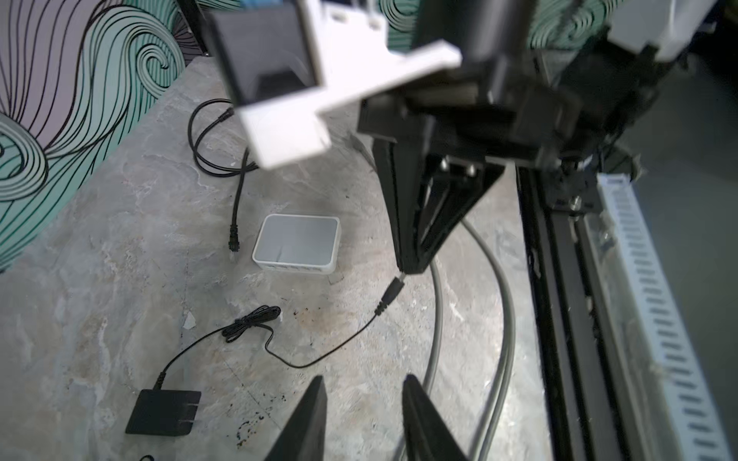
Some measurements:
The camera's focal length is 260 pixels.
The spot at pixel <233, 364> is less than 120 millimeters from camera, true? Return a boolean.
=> false
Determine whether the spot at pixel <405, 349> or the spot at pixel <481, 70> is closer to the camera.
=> the spot at pixel <481, 70>
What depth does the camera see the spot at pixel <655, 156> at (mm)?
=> about 382 millimeters
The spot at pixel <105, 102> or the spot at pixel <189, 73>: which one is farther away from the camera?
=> the spot at pixel <189, 73>
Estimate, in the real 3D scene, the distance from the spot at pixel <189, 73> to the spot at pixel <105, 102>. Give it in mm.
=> about 180 millimeters
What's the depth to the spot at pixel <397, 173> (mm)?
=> about 138 millimeters
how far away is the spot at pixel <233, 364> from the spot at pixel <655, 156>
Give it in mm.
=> about 632 millimeters
